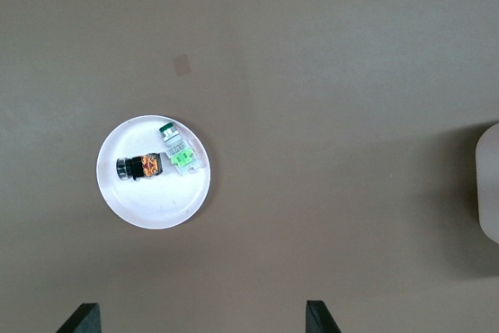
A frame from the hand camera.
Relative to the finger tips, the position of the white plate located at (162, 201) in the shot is higher.
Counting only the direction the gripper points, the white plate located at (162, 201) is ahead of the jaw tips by 42 cm.
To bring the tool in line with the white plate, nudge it left.
